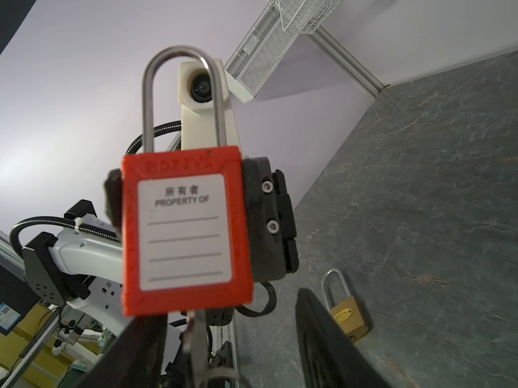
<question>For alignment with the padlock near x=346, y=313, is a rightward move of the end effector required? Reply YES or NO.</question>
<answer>YES.</answer>
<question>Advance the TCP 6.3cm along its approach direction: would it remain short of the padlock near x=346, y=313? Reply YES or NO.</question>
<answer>YES.</answer>
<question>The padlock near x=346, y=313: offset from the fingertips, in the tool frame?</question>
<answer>Right: 16.2cm, then down: 23.7cm, then forward: 14.9cm.</answer>
